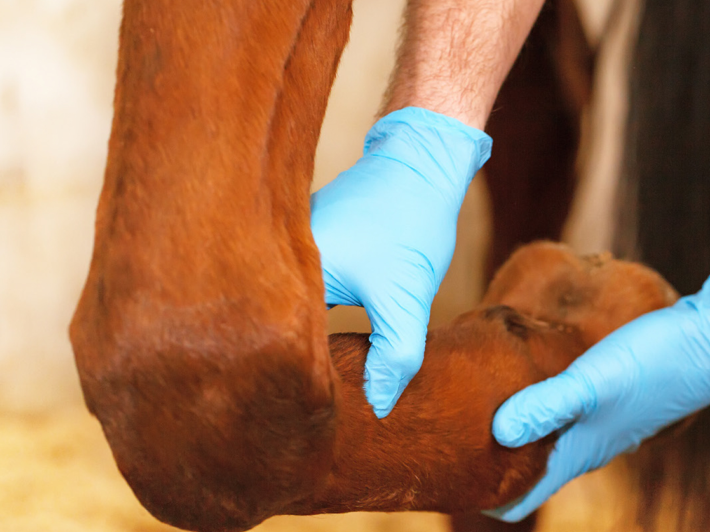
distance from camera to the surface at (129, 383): 40.6 centimetres.
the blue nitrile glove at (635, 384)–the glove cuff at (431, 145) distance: 19.9 centimetres.
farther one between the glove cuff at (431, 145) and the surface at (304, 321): The glove cuff at (431, 145).
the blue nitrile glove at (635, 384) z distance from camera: 64.2 centimetres.
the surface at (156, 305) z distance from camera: 39.7 centimetres.
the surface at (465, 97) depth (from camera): 62.5 centimetres.
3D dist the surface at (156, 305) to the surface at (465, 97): 28.4 centimetres.
